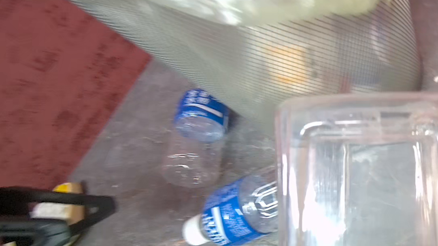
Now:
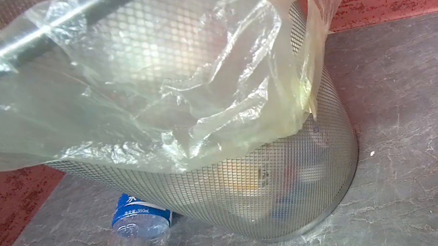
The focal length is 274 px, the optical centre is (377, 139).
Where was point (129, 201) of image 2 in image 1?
[189, 102]
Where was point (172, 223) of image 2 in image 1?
[227, 130]
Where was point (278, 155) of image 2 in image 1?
[334, 51]
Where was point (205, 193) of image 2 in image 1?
[259, 83]
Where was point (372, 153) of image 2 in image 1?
[437, 78]
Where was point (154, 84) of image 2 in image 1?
out of view
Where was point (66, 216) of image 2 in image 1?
[138, 117]
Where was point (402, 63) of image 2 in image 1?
out of view
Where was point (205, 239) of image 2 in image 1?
[256, 150]
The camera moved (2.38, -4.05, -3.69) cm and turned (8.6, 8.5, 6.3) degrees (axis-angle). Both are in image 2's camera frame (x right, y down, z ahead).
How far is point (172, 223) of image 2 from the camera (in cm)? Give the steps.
Same point in image 1: (227, 130)
Lens distortion: small, but non-square pixels can throw off triangulation
Depth ≈ 41.1 cm
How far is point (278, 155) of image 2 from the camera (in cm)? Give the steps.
Same point in image 1: (334, 51)
Lens distortion: small, but non-square pixels can throw off triangulation
Depth ≈ 24.6 cm
